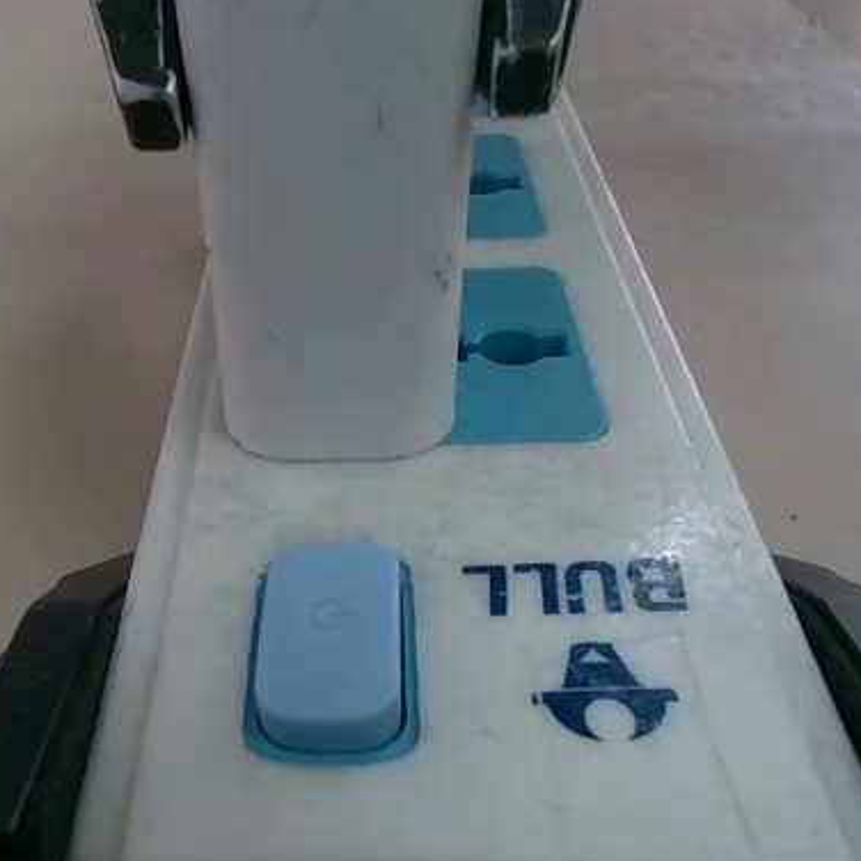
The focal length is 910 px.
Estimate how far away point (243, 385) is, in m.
0.084
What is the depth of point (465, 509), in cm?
8.1
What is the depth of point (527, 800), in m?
0.061
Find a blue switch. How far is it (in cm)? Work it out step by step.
Pixel: (333, 619)
Edge pixels: (253, 651), (408, 651)
Span in the image = 408 - 253 = 155 px
True span ≈ 1.1 cm
Depth = focal length × true span / span in the image = 910 × 1.1 / 155 = 6.5 cm
